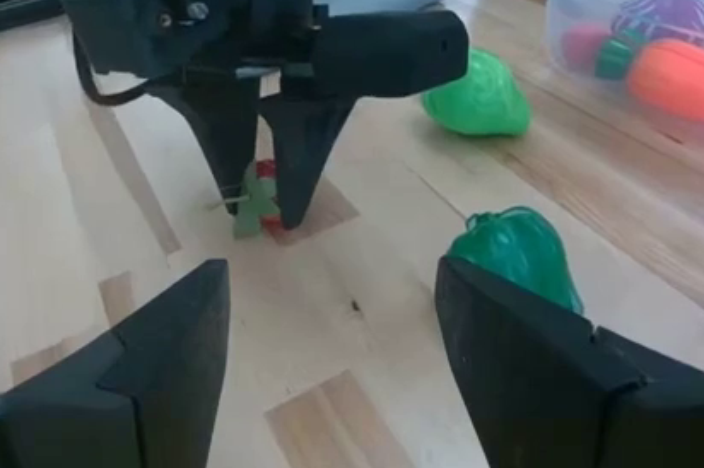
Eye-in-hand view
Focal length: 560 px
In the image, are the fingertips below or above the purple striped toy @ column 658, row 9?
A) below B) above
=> A) below
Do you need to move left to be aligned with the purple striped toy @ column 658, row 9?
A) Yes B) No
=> B) No
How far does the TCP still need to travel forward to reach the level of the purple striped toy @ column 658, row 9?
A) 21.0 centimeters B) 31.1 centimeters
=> A) 21.0 centimeters
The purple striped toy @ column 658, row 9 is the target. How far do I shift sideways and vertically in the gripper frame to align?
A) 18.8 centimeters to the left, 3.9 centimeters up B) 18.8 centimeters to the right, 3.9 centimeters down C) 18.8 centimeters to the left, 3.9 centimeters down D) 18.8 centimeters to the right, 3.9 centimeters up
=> D) 18.8 centimeters to the right, 3.9 centimeters up
